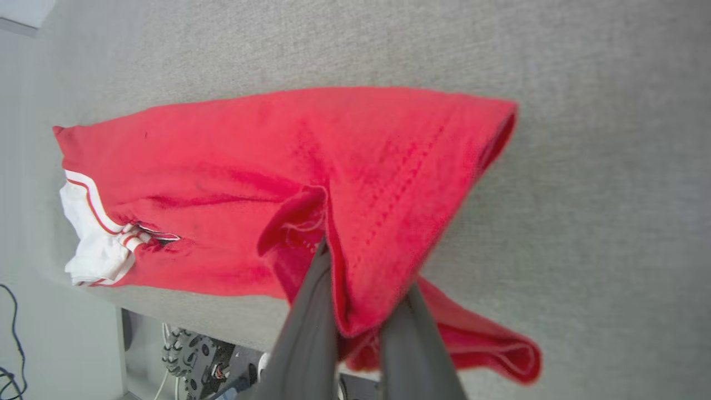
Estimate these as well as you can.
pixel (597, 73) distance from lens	10.7 centimeters
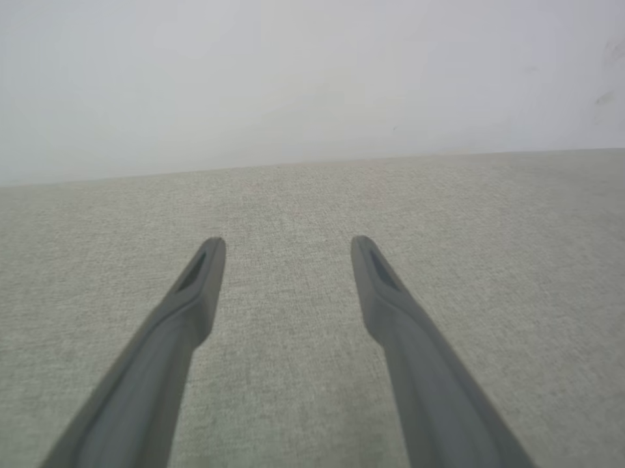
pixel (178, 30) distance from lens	40.0 centimeters
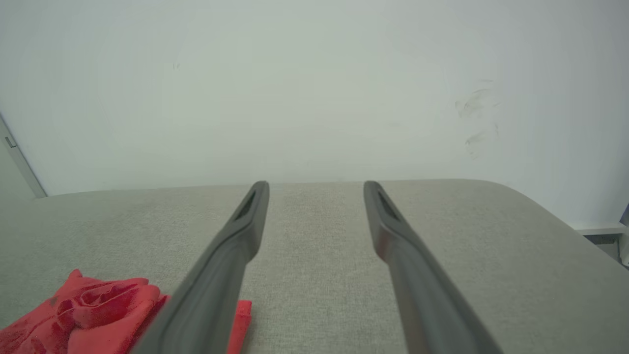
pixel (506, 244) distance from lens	29.5 centimeters
